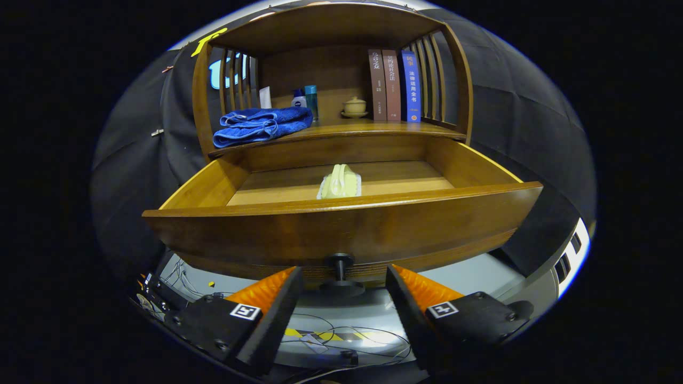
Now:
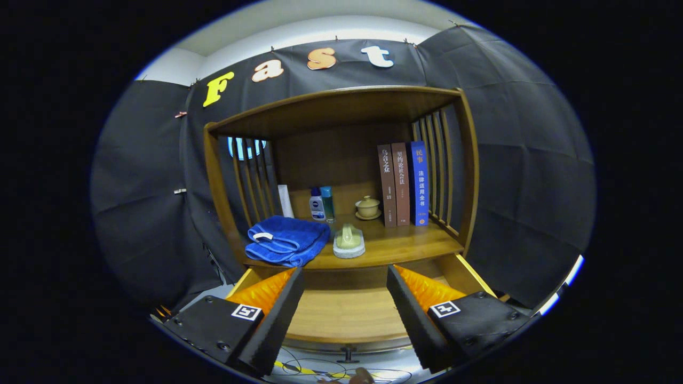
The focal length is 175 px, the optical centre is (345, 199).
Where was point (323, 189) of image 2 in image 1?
[307, 87]
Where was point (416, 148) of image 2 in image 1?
[407, 54]
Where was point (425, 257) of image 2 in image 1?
[420, 133]
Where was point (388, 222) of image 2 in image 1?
[377, 115]
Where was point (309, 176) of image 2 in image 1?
[293, 83]
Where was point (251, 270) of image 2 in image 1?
[217, 159]
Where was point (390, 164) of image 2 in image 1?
[380, 63]
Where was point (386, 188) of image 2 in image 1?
[376, 81]
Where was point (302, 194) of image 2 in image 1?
[285, 99]
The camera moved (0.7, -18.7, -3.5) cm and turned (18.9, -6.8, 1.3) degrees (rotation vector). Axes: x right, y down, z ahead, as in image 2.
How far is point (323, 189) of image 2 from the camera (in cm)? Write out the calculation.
Same point in image 1: (307, 87)
Lens distortion: too large to triangulate
Estimated depth ≈ 55.8 cm
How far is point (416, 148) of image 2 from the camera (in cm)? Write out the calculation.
Same point in image 1: (407, 54)
Lens distortion: too large to triangulate
Estimated depth ≈ 41.9 cm
